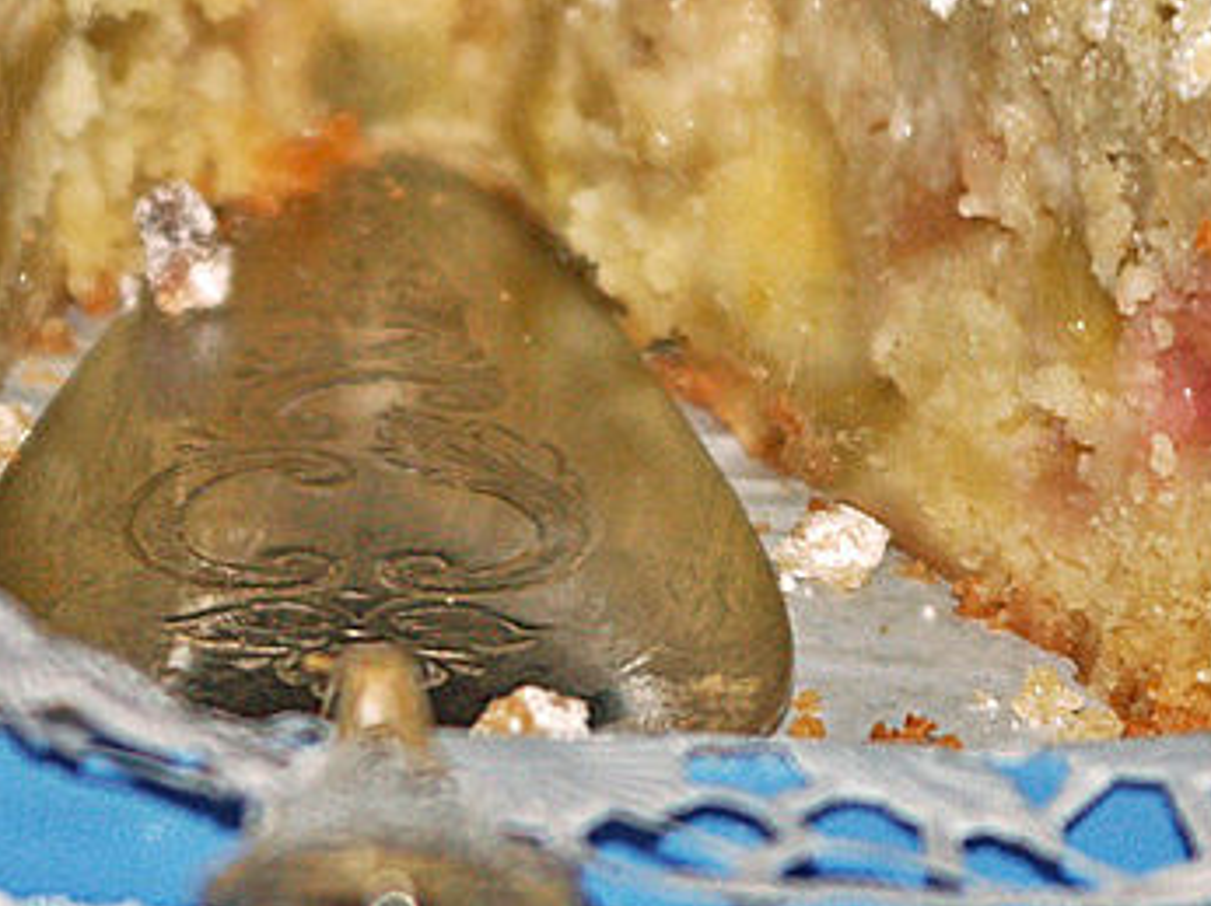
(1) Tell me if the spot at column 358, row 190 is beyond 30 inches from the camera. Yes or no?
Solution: no
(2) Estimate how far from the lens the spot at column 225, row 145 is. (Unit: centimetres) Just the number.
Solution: 39.1
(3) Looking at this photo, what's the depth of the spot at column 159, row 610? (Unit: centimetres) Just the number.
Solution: 33.0
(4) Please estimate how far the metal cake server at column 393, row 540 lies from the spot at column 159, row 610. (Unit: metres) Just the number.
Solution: 0.017
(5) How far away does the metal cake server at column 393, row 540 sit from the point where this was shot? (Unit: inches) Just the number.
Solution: 13.4
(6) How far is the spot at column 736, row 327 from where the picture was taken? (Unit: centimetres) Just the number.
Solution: 37.5
